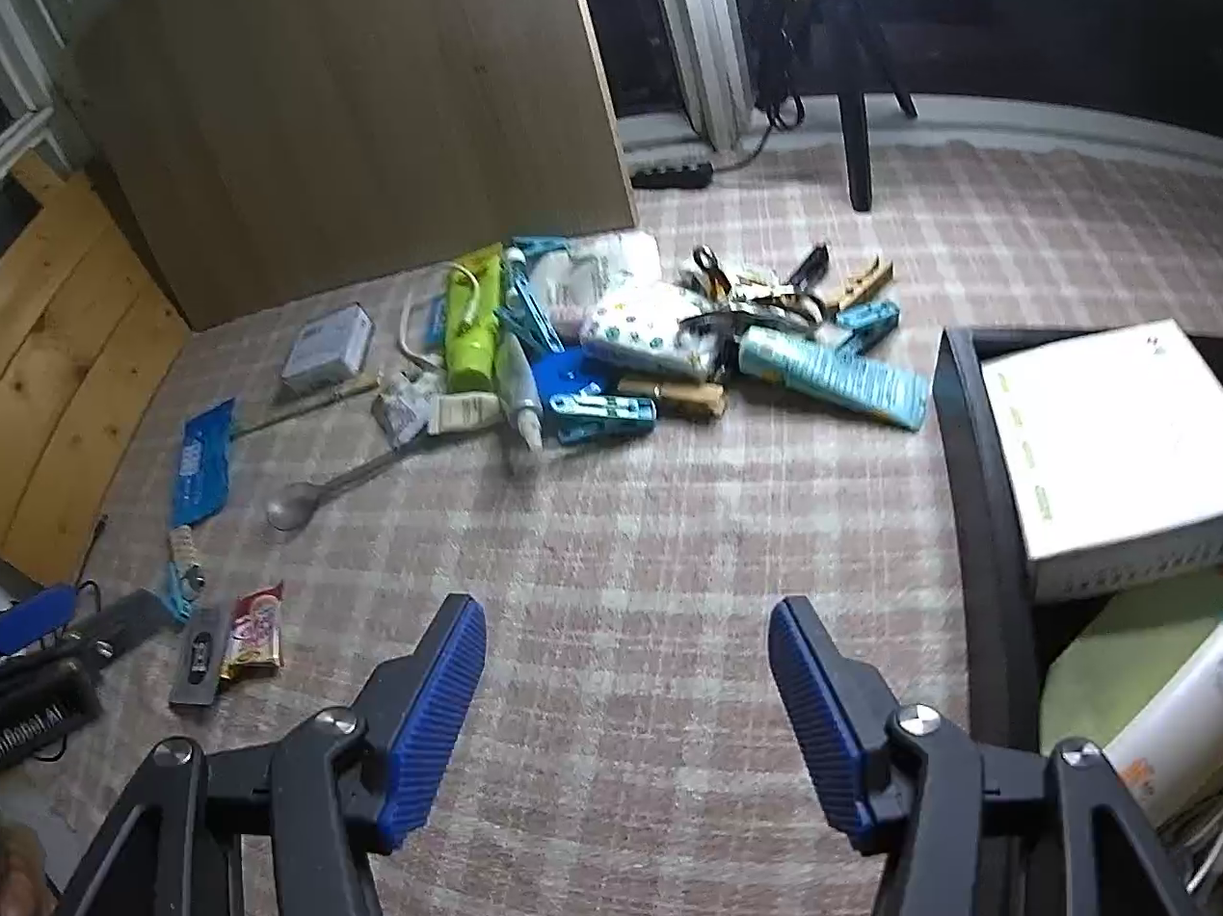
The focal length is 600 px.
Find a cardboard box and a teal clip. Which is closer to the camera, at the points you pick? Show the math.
Cardboard box: at (1097, 520), depth: about 16.6 cm
Teal clip: at (583, 420), depth: about 32.4 cm
Comparison: 16.6 < 32.4
Closer: cardboard box
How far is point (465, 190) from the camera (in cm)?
42.8
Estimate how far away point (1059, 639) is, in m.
0.18
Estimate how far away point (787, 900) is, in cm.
17.8
